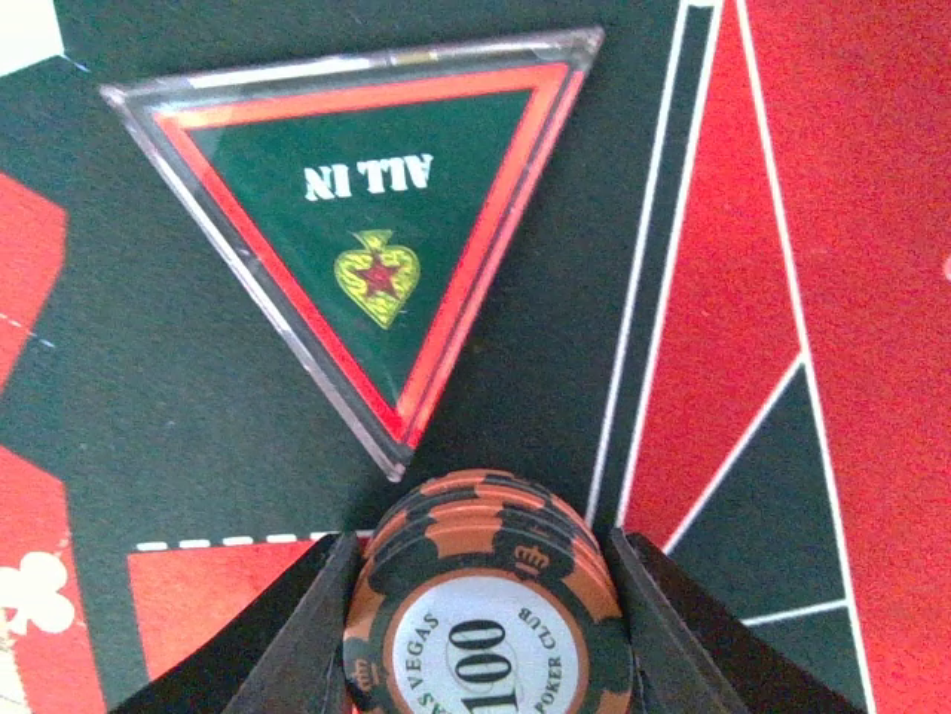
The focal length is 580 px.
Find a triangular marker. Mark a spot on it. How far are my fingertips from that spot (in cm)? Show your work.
Where the fingertips would meet: at (482, 566), depth ≈ 9.5 cm
Triangular marker: at (358, 186), depth ≈ 8.8 cm
Forward = object depth − fingertip depth = 8.8 − 9.5 = -0.7 cm
Right of the fingertips ≈ -1.9 cm
Down from the fingertips ≈ -6.0 cm
Total distance = √(forward² + right² + down²) = √((-0.7)² + (-1.9)² + (-6.0)²) = 6.3 cm
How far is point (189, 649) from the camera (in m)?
0.102
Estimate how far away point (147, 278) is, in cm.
9.3
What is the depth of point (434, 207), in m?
0.088
